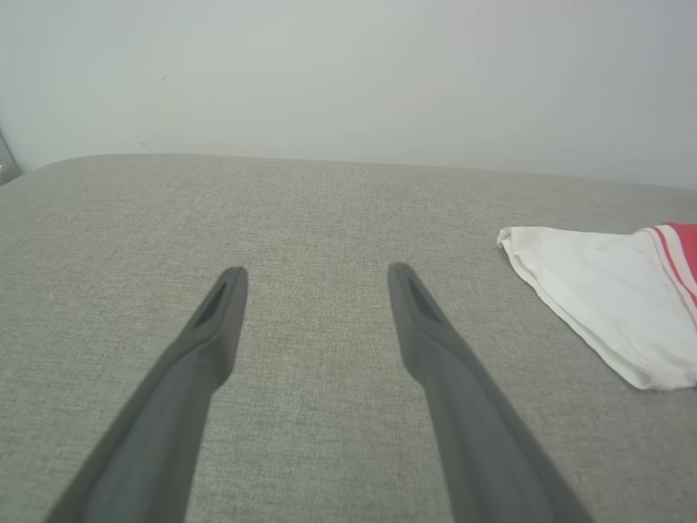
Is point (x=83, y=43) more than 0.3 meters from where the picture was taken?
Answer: yes
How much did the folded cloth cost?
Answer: Can't tell from the photo.
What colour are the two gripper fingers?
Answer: The gripper fingers are dark grey.
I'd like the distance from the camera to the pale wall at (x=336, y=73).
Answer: 0.514 meters
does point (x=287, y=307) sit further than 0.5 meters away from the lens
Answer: no
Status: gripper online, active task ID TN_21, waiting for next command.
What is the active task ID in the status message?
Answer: The active task ID is TN_21.
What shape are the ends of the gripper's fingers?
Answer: They are narrow with rounded tips.
